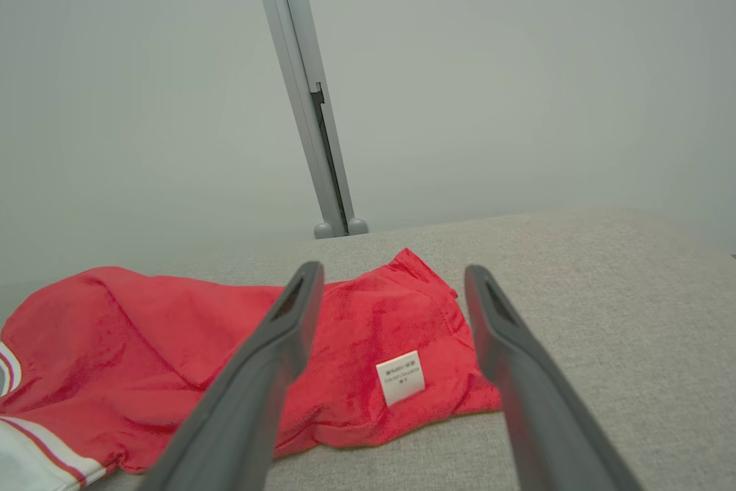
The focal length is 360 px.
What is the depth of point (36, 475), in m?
0.19
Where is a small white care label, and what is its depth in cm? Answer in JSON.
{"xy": [398, 371], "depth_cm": 20.7}
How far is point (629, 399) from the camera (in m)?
0.22
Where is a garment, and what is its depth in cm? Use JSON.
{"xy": [121, 337], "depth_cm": 28.2}
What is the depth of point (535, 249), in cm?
36.2
